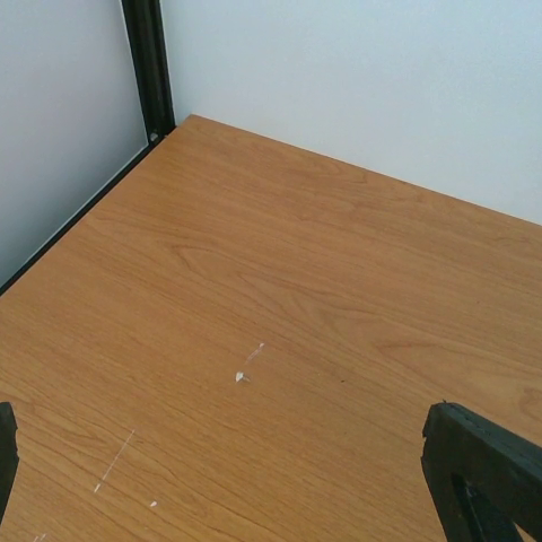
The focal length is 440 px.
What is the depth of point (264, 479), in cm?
29.6
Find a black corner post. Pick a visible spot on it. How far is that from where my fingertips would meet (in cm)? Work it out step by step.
Where the fingertips would meet: pixel (220, 432), depth ≈ 9.5 cm
Black corner post: pixel (145, 55), depth ≈ 50.5 cm
Ahead = object depth - fingertip depth = 50.5 - 9.5 = 41.0 cm
Right of the fingertips ≈ -8.3 cm
Down from the fingertips ≈ -28.4 cm
Total distance = √(ahead² + right² + down²) = √(41.0² + (-8.3)² + (-28.4)²) = 50.6 cm
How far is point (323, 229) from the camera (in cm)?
43.4
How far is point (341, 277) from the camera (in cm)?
39.8
